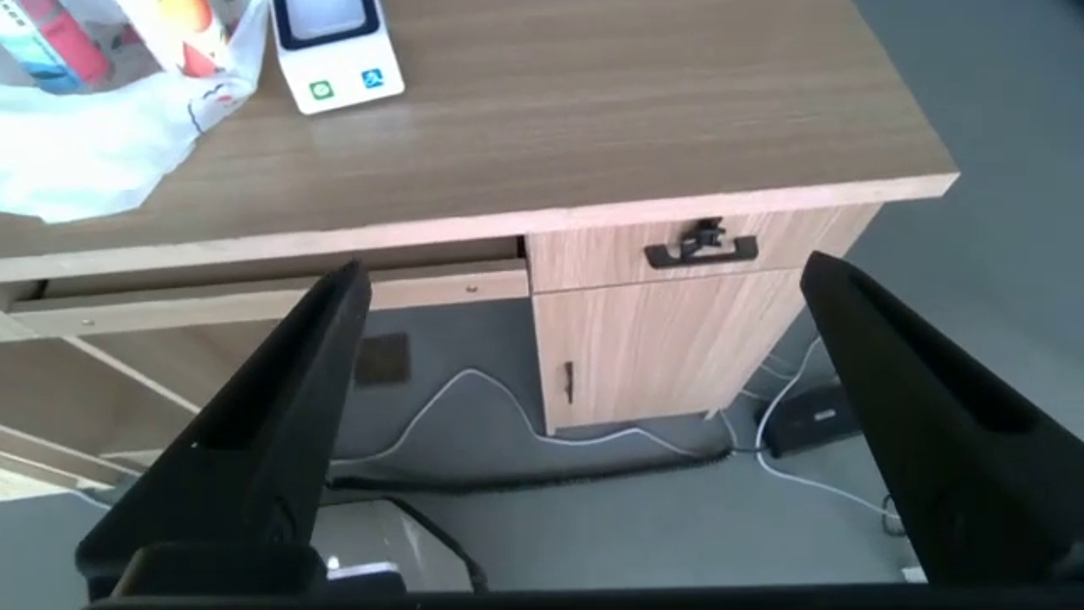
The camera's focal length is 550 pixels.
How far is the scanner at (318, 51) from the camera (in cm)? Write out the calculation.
Actual size ≈ 8.9 cm
Edge pixels: (280, 60), (387, 36)
Size in pixels = √((387 − 280)² + (60 − 36)²) = 110 px
Depth = focal length × actual size ÷ size in pixels = 550 × 8.9 ÷ 110 = 44.5 cm
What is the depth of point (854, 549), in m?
0.979
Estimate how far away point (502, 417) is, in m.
1.104
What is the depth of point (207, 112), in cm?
47.9
